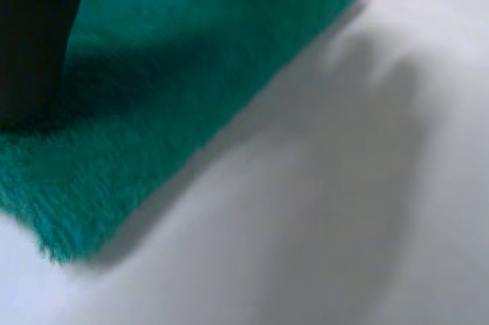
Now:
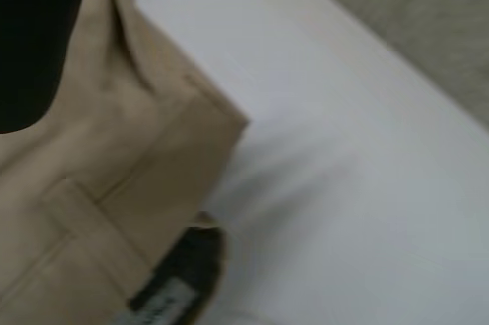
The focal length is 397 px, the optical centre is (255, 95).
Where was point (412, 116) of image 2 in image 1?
out of view
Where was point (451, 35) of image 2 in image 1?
out of view
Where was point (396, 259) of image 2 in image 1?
out of view
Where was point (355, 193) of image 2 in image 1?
out of view
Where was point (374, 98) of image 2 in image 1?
out of view
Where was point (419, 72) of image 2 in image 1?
out of view
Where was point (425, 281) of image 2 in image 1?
out of view
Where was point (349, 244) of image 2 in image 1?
out of view
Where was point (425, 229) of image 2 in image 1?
out of view
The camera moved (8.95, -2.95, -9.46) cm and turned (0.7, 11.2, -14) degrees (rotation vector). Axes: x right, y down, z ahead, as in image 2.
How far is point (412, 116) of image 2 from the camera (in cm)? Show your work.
In image 1: out of view, so can't triangulate
Depth by eye ≈ 50.1 cm
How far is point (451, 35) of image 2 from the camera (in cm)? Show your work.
In image 1: out of view, so can't triangulate
Depth by eye ≈ 59.7 cm
